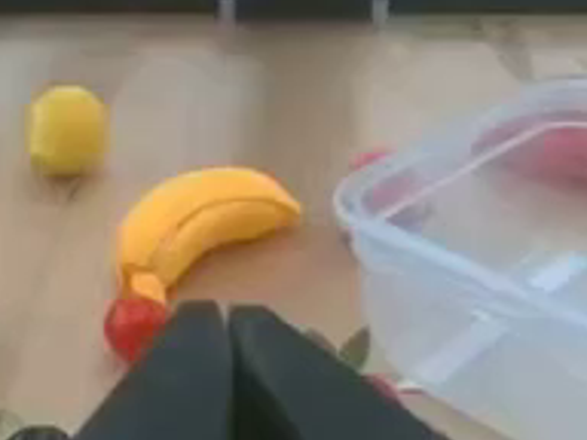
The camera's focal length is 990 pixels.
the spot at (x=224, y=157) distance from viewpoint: 52.4 centimetres
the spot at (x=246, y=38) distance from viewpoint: 69.4 centimetres
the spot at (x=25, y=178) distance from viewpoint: 49.4 centimetres
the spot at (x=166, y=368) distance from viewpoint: 8.5 centimetres
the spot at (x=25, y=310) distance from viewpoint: 39.3 centimetres
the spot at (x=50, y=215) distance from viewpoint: 46.0 centimetres
